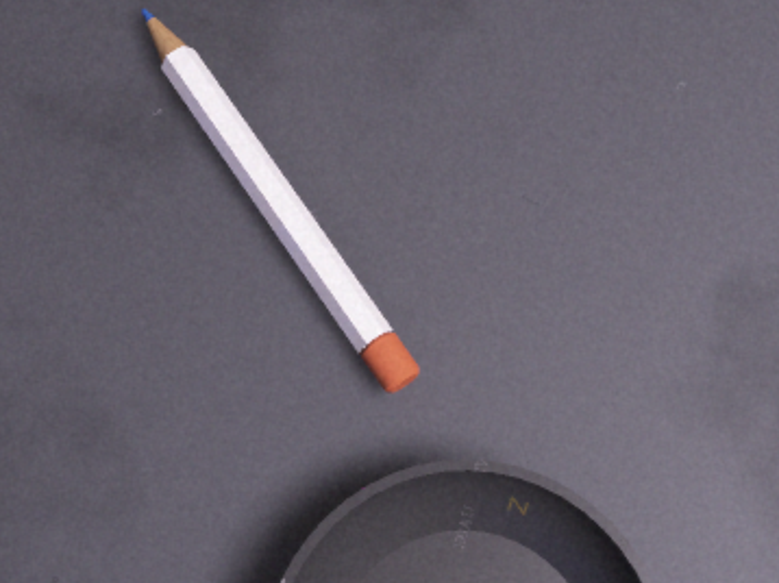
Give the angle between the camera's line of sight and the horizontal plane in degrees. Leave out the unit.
74
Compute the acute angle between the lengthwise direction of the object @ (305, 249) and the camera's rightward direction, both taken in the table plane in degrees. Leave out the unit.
55
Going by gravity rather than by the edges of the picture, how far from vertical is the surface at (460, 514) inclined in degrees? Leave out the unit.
46
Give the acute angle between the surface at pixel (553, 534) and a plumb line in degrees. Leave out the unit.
43
